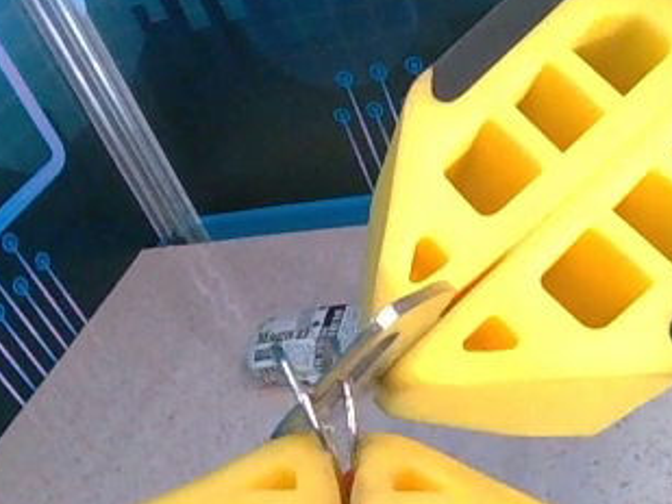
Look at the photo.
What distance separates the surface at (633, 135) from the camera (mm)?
104 mm
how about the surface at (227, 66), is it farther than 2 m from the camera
no
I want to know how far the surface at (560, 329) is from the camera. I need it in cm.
10.2 cm
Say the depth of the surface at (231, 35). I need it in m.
0.822 m
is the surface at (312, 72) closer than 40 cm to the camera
no
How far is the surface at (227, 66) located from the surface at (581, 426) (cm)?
77.3 cm
